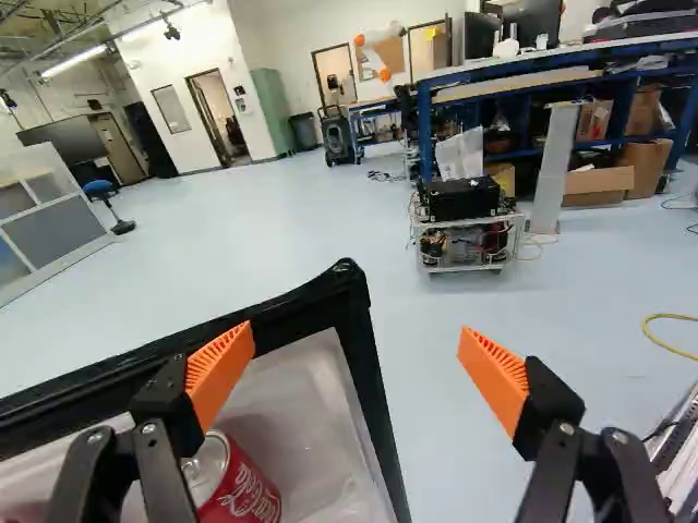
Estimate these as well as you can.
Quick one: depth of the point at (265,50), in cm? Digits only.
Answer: 585.7
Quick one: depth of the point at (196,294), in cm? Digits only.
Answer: 181.3
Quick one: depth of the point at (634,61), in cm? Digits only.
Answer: 159.2
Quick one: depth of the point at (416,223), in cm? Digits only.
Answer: 133.9
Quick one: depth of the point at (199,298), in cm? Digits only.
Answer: 177.2
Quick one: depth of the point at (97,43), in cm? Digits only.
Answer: 531.5
